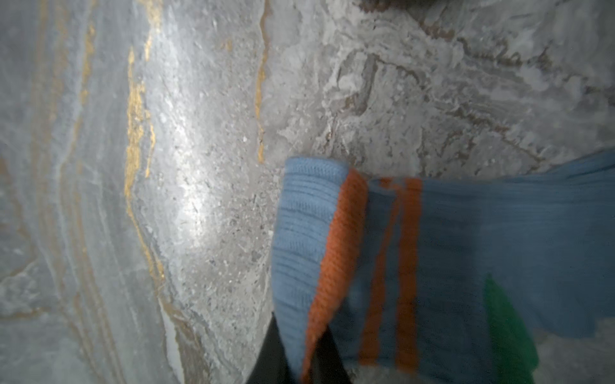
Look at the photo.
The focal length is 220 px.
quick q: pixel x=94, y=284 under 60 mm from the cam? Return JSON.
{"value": false}
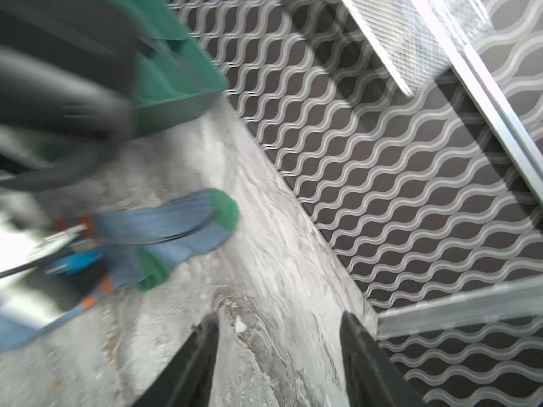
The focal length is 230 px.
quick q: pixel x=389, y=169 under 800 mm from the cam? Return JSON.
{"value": true}
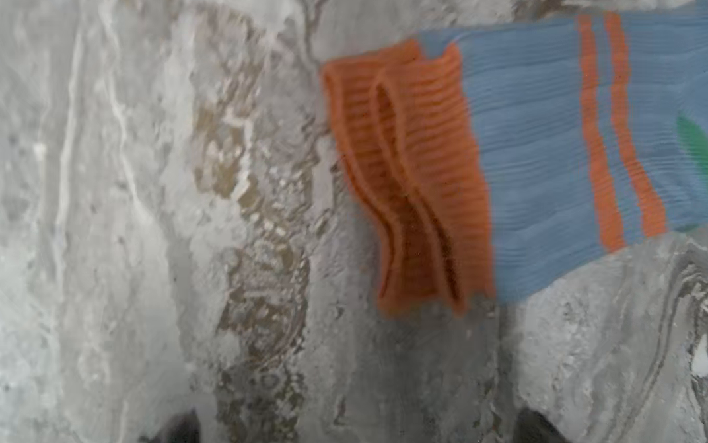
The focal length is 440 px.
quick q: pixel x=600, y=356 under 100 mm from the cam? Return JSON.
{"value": false}
